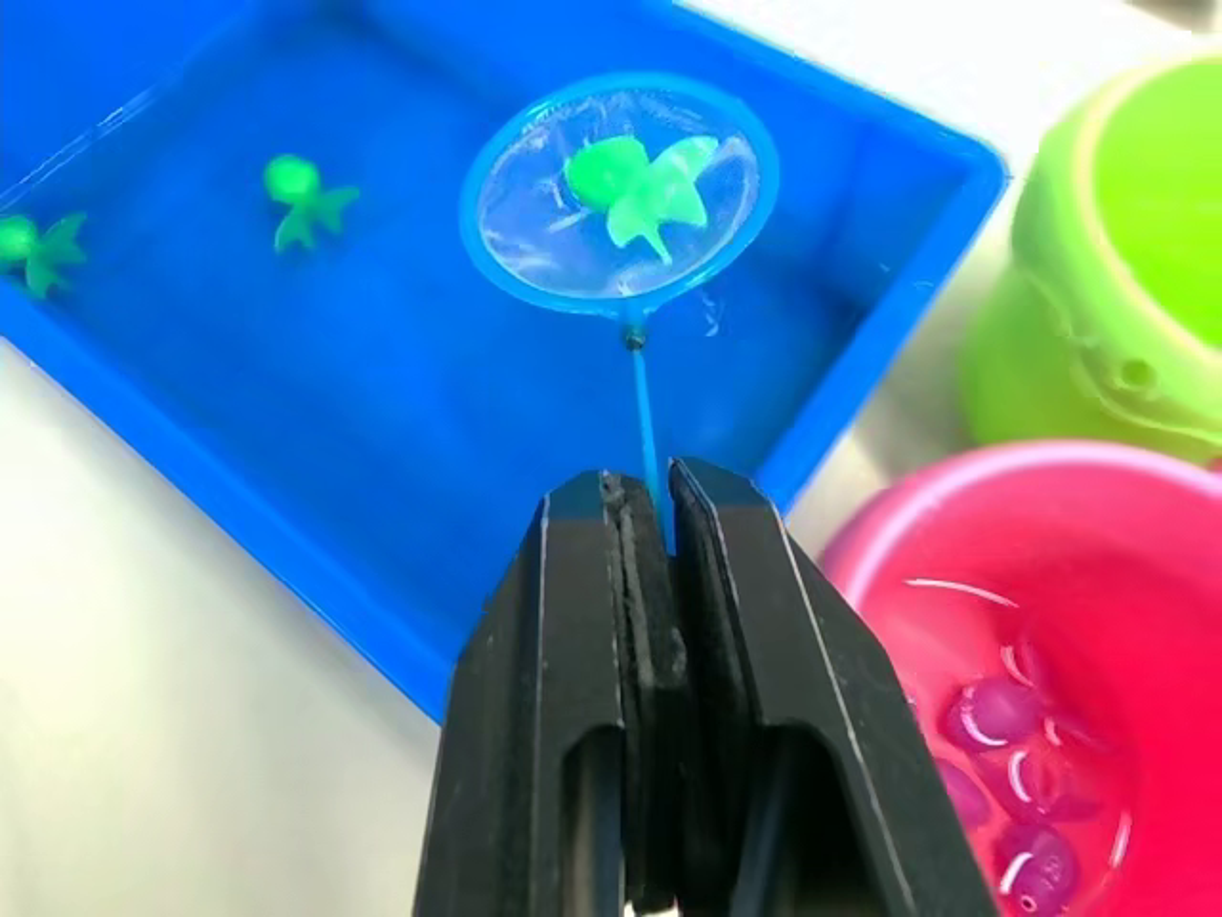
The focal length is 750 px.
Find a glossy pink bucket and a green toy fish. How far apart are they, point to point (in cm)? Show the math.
Glossy pink bucket: pixel (1037, 581), depth ≈ 18.4 cm
Green toy fish: pixel (613, 176), depth ≈ 18.0 cm
Gap across the image ≈ 14.4 cm
Depth gap = 18.4 − 18.0 = 0.4 cm
Total distance = √(gap across the image² + depth gap²) = √(14.4² + 0.4²) = 14.4 cm
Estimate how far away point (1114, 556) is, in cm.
16.6
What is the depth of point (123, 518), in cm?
23.7
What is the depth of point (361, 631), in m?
0.147
